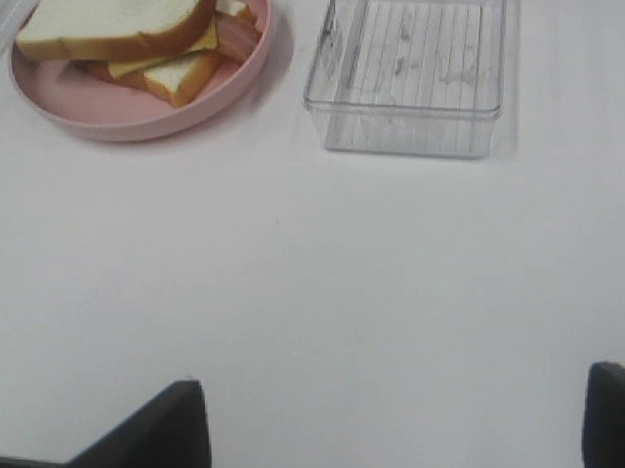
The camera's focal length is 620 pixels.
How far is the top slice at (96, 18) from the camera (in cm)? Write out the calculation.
Actual size ≈ 13.2 cm
Opposite edges: (30, 18), (210, 18)
Apparent size = 210 − 30 = 180 px
Depth = focal length × actual size ÷ apparent size = 620 × 13.2 ÷ 180 = 45.5 cm
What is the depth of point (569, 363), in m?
0.359
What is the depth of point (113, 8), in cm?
46.8
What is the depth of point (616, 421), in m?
0.105
